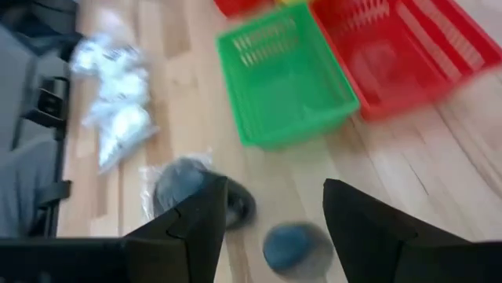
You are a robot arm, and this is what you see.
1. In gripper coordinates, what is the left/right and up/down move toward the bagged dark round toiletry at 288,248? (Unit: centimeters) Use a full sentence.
Aligning the claw with the bagged dark round toiletry at 288,248 in the end effector's frame takes 1.1 cm right and 5.2 cm down.
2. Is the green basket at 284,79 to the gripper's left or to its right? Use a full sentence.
To bring the tool in line with the green basket at 284,79, nudge it right.
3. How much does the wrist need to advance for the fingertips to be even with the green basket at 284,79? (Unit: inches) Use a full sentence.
The approach depth from the fingertips to the green basket at 284,79 is about 9.1 in.
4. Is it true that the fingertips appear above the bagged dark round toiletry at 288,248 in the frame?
Yes.
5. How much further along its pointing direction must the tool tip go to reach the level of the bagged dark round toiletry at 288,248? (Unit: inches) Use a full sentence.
The fingertips would come level with the bagged dark round toiletry at 288,248 after a forward move of 0.7 in.
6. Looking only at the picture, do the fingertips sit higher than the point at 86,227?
Yes.
